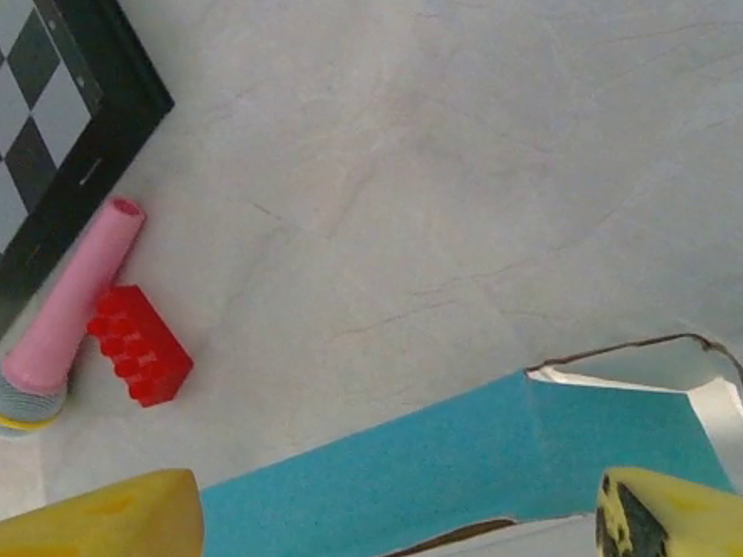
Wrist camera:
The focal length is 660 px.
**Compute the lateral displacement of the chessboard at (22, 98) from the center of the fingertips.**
20.4 cm to the left

